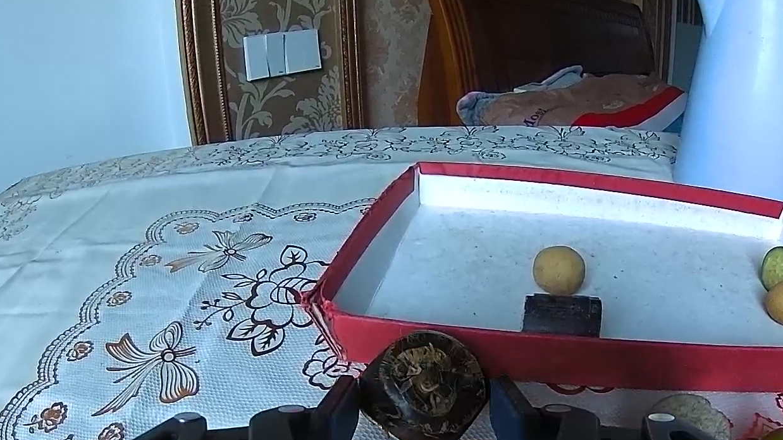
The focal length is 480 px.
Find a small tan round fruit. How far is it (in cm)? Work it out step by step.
Position in the image: (560, 270)
Opposite edges: (532, 270), (585, 270)
Apparent size = 585 - 532 = 53 px
Physical size ≈ 3.0 cm
Depth = focal length * physical size / apparent size = 480 * 3.0 / 53 = 27.2 cm
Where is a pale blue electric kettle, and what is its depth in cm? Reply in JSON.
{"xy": [753, 133], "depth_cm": 34.2}
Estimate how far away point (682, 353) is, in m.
0.174
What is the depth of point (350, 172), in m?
0.441
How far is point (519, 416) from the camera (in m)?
0.110
